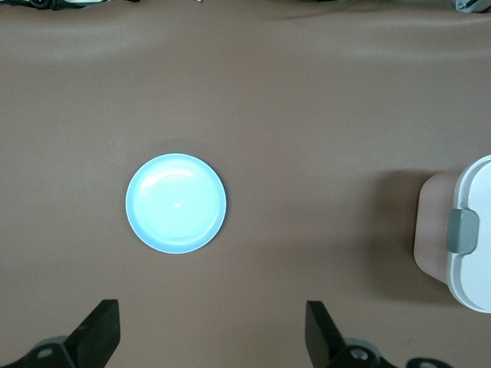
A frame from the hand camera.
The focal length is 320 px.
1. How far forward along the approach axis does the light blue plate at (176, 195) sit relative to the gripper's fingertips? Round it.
Estimated 0.44 m.
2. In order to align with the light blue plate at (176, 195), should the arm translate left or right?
That's left.
